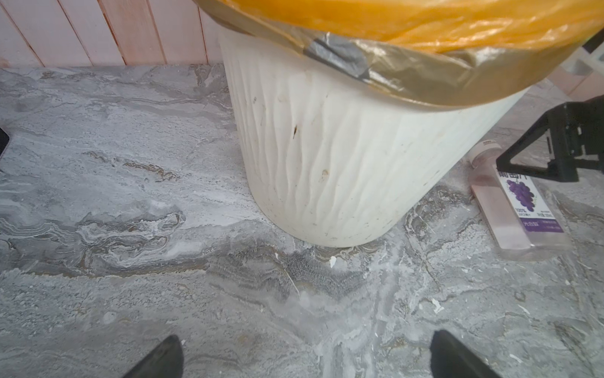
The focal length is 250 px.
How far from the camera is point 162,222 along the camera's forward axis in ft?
0.925

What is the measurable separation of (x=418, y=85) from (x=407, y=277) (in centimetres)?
22.2

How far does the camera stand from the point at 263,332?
230 millimetres

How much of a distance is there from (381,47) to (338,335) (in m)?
0.227

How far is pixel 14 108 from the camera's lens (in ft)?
1.152

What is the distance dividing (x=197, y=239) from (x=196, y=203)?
44 mm

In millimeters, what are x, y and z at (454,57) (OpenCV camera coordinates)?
(61, -49, 102)

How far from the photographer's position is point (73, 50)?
428 mm

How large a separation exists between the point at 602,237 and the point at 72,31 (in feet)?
2.711

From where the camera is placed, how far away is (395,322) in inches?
9.74

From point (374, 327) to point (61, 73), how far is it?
0.547 meters

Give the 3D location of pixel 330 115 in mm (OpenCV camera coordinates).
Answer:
(16, -38, 142)

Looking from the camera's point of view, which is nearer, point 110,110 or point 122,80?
point 110,110

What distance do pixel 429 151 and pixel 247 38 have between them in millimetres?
121

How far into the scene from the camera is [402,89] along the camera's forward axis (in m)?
0.112

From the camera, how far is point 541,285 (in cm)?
28.8

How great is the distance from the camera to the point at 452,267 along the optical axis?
0.944 ft

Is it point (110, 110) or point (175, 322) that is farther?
point (110, 110)

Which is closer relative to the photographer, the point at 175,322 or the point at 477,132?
the point at 477,132

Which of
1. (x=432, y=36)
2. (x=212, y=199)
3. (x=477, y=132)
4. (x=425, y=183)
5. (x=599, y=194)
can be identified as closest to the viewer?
(x=432, y=36)

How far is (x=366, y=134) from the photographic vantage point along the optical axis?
5.68 inches

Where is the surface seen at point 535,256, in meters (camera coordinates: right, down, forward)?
(0.295, 0.080, 0.309)

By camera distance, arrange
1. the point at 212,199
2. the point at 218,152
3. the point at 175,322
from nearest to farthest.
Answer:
the point at 175,322
the point at 212,199
the point at 218,152
